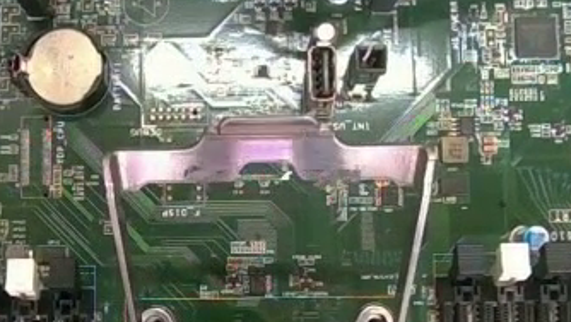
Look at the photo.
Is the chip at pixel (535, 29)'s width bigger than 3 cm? no
